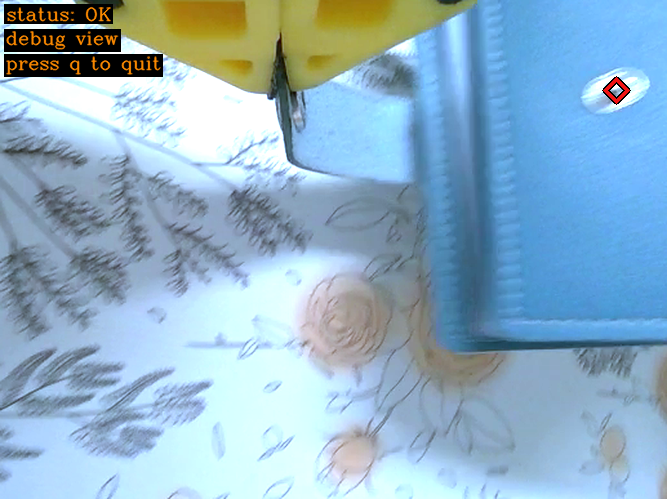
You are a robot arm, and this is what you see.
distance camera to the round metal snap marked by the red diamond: 11.0 centimeters
